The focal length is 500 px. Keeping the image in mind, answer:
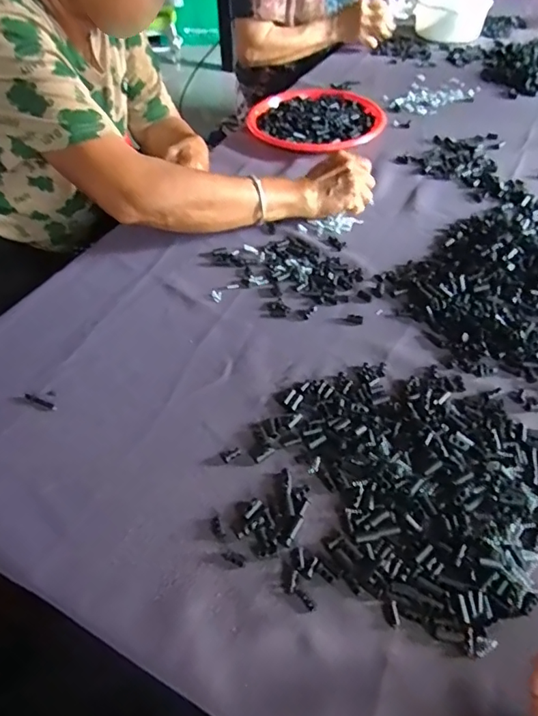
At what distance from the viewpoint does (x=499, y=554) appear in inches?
14.64

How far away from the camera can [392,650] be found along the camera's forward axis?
0.334m

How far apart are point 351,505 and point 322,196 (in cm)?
41.5

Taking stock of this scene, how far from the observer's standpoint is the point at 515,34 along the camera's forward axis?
3.936 feet

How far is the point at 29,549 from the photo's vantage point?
388mm

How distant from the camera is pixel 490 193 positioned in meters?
0.721

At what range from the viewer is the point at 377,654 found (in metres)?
0.333

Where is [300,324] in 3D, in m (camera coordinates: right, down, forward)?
(0.035, -0.037, 0.549)

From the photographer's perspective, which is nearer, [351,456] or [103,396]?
[351,456]

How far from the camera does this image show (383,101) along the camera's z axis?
37.92 inches

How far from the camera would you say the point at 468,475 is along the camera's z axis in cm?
40.9

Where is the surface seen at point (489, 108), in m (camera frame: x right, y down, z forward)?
(0.412, -0.466, 0.932)

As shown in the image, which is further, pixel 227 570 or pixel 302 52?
pixel 302 52

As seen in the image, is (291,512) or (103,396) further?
(103,396)

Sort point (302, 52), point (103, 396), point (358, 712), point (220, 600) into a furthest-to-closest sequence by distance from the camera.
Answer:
point (302, 52)
point (103, 396)
point (220, 600)
point (358, 712)

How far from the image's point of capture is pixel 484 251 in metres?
0.584

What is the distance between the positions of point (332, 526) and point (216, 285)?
1.056ft

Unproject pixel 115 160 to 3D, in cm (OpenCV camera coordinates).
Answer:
(-17.1, -22.0, 55.6)

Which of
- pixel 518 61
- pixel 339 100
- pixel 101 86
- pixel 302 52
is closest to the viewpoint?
pixel 101 86

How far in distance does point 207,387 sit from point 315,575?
20.5cm

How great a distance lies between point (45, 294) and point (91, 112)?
0.220 meters

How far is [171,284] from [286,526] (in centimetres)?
33.3

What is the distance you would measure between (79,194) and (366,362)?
0.540 meters
